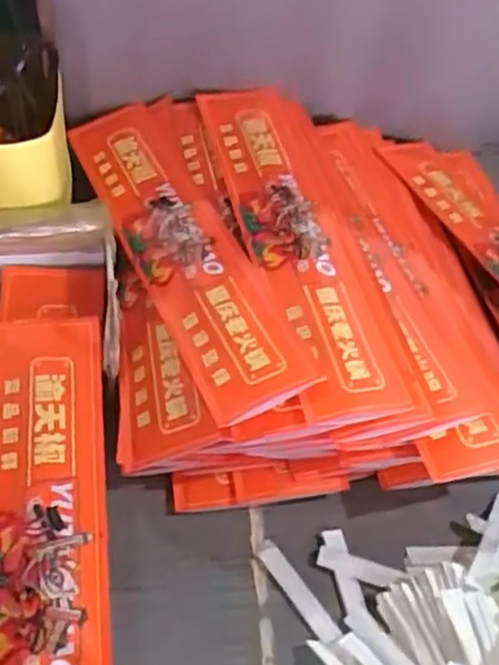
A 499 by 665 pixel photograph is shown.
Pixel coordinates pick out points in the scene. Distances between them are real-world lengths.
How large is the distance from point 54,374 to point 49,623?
15.6cm

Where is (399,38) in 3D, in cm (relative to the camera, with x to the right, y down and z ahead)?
(13.0, -25.6, 62.3)

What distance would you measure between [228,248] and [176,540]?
8.05 inches

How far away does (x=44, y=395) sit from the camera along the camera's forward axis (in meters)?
0.47

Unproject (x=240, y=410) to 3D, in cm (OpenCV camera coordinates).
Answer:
(-0.5, 4.7, 44.5)

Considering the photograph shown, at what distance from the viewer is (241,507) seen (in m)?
0.48

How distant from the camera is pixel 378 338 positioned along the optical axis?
487 millimetres

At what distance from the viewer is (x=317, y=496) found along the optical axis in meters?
0.49

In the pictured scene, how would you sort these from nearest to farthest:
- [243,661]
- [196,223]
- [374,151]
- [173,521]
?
[243,661] < [173,521] < [196,223] < [374,151]

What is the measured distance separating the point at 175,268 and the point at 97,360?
3.37 inches

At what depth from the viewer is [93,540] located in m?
0.42

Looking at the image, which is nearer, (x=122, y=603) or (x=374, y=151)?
(x=122, y=603)

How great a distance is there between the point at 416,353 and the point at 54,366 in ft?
0.80

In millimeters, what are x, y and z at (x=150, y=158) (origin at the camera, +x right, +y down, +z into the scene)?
(-82, -144, 592)

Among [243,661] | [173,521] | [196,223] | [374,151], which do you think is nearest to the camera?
[243,661]

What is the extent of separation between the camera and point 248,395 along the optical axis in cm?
44.8

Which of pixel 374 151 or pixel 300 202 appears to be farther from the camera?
pixel 374 151

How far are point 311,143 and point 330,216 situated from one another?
109 mm

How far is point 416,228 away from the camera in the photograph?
59.6cm

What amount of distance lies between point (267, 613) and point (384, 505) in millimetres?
108

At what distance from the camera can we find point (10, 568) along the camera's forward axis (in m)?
0.41

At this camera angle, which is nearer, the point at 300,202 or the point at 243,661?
the point at 243,661

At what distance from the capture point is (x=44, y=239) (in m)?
0.53
